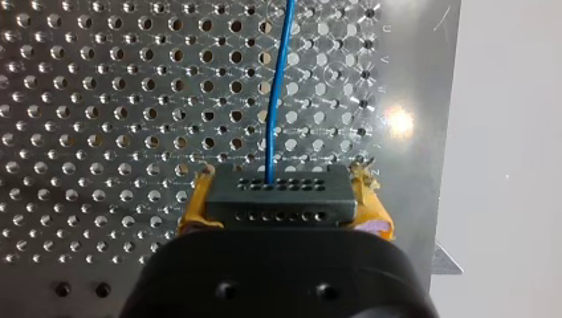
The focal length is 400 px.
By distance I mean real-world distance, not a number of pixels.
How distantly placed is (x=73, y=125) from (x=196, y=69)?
3.82 inches

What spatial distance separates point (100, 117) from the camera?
289mm

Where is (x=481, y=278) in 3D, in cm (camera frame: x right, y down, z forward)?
(16.9, 9.2, 34.0)

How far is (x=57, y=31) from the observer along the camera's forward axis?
0.28 meters

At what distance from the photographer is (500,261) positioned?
339 mm

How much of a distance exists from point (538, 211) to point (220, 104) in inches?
10.74

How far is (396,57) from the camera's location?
289 mm

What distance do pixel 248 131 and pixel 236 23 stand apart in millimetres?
76

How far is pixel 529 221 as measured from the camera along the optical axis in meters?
0.33

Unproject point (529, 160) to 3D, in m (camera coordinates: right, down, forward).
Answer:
(0.198, -0.007, 0.322)

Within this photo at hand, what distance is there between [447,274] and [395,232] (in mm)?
63

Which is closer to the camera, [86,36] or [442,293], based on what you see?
[86,36]

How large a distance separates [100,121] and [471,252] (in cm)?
31.1

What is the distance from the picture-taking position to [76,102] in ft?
0.93

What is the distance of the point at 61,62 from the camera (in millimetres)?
281

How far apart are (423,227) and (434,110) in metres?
0.09

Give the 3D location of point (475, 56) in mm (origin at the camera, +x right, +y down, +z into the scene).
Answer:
(145, -86, 302)

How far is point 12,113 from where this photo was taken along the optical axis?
282mm

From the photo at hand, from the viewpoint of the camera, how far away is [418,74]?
0.29m
